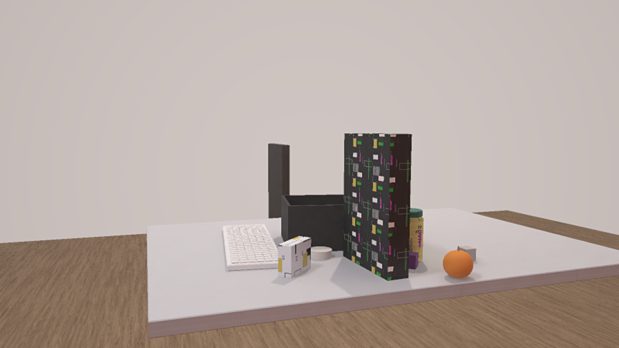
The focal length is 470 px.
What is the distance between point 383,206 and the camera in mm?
977

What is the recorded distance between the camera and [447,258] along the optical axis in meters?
0.986

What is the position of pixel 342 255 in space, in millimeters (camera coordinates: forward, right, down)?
(1171, 82, 203)

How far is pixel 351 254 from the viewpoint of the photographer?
3.655 feet

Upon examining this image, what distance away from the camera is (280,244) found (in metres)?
0.990

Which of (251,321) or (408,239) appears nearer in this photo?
(251,321)

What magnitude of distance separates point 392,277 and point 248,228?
1.820ft

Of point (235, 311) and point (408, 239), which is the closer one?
point (235, 311)

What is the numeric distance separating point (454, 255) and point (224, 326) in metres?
0.489

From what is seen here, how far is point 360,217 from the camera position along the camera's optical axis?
42.13 inches

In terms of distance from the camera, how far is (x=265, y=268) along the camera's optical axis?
1.052 metres

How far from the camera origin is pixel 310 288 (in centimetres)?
92.0

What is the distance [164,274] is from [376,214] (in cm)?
47.4

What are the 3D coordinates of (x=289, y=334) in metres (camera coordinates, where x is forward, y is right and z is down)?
(2.683, -0.113, 0.919)

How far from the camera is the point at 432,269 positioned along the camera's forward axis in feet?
3.451

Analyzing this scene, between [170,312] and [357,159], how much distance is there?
1.700 ft

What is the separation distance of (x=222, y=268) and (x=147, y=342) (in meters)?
1.821

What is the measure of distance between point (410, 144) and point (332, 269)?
326mm

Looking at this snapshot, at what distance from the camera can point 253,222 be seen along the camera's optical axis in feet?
5.179

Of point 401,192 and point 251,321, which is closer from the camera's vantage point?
point 251,321

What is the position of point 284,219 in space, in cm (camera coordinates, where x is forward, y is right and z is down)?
(126.6, -6.6, 12.2)
